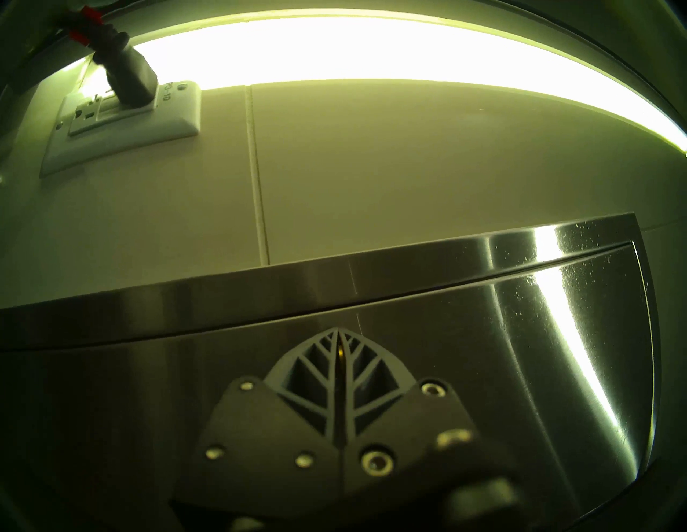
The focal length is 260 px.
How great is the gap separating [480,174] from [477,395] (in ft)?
0.43

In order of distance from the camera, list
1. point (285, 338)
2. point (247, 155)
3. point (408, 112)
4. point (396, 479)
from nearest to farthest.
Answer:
point (396, 479) → point (285, 338) → point (247, 155) → point (408, 112)

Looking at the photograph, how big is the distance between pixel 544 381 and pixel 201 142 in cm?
23.9

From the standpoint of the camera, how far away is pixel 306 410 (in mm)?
67

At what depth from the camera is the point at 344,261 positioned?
13.1 cm

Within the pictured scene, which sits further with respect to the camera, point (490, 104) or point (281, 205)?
point (490, 104)

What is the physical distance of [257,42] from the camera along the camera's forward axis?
0.16 meters

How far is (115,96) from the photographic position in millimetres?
134

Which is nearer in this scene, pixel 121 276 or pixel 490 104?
pixel 121 276

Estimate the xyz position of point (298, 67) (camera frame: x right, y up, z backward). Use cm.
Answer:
(-2.7, 13.3, -16.1)

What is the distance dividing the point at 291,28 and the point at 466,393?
0.25m

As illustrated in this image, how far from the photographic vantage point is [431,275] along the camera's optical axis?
0.14 m

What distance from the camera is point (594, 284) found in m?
0.15

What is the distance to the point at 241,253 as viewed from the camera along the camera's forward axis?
130 millimetres

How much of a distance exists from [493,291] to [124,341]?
190 mm

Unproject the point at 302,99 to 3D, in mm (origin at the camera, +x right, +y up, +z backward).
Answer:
(-23, 103, -156)

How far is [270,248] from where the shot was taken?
132 mm
